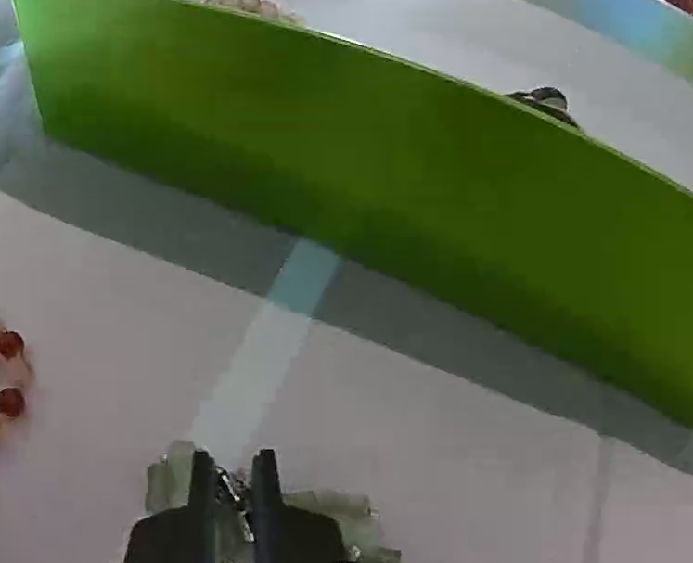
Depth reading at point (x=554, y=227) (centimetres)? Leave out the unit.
14.5
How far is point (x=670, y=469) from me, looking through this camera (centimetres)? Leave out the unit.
15.8
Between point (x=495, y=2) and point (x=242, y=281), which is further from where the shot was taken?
point (x=495, y=2)
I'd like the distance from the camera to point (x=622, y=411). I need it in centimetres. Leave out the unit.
16.9
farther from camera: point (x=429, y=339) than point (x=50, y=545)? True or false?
True
